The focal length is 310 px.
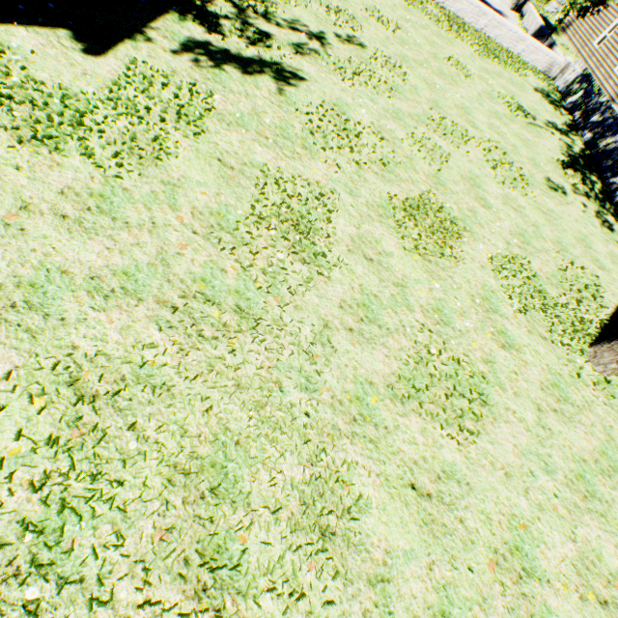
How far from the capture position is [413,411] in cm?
434

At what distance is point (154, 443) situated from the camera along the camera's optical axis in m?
3.04

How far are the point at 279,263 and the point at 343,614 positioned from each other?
412 centimetres

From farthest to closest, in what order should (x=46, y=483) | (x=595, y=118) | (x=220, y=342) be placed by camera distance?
(x=595, y=118) > (x=220, y=342) > (x=46, y=483)

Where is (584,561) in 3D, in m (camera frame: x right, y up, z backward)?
(3.78, -3.46, -4.23)

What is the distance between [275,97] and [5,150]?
16.1 feet

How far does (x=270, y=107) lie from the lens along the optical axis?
6.46 meters

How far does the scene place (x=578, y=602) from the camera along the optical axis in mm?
3938

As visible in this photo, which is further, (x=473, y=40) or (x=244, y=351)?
(x=473, y=40)

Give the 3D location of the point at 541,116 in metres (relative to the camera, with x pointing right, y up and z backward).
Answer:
(10.04, 8.33, -13.36)

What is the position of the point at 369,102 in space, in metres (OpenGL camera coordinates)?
(1.59, 5.45, -8.16)

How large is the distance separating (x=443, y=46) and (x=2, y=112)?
50.8 feet

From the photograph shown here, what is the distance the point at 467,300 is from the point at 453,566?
13.5 feet

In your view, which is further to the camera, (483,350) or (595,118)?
(595,118)

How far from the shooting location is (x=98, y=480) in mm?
2824

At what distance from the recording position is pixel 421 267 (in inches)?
230

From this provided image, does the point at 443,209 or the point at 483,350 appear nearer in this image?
the point at 483,350

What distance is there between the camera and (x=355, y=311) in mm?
4793

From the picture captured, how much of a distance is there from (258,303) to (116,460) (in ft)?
7.54

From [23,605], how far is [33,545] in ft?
1.25

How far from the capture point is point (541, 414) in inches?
205

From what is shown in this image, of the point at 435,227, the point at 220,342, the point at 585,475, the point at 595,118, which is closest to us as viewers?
the point at 220,342

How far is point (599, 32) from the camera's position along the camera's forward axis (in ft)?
77.3
